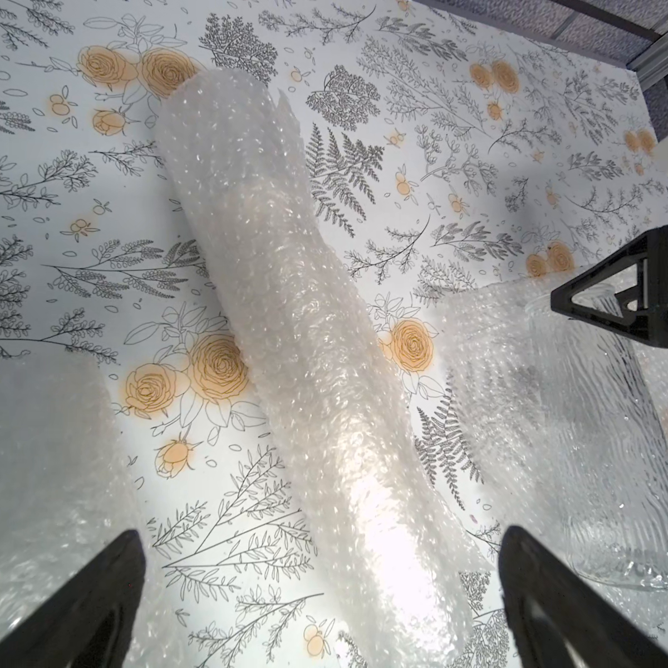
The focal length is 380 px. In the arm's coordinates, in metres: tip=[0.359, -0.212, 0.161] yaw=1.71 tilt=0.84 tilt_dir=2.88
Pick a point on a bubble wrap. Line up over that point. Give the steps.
Bubble wrap: pixel (391, 541)
Spot straight below the gripper: (221, 491)
Offset right in the picture ≈ 0.073 m
Offset up in the picture ≈ -0.018 m
Picture right, in the arm's axes = (cos(yaw), sin(yaw)) = (cos(1.71), sin(1.71)) = (-0.139, 0.990)
Picture up, in the arm's axes = (-sin(yaw), cos(yaw)) = (-0.990, -0.139)
Move = offset right * picture right + offset up * picture up = 0.073 * (-0.139, 0.990) + (-0.018) * (-0.990, -0.139) = (0.008, 0.075) m
Target = tip + move = (0.359, -0.212) + (0.008, 0.075) = (0.367, -0.137) m
Distance to move = sqrt(0.008^2 + 0.075^2) = 0.075 m
Lined up to begin with (within 0.02 m)? 0.075 >= 0.02, so no
